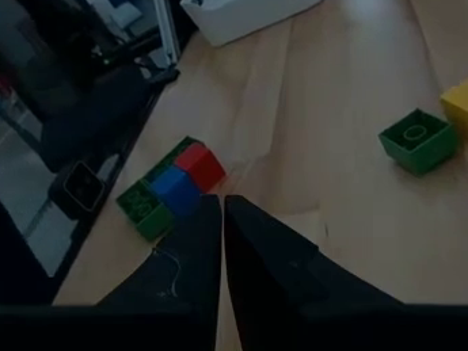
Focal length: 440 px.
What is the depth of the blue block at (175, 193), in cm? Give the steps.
Real size: about 2.9 cm
Edge pixels: (166, 203), (191, 180)
Size in pixels = sqrt((191 - 166)^2 + (203 - 180)^2) = 34 px
Depth = focal length * real size / size in pixels = 440 * 2.9 / 34 = 37.5 cm
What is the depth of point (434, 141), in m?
0.265
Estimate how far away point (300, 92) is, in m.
0.434
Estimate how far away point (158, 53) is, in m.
0.774
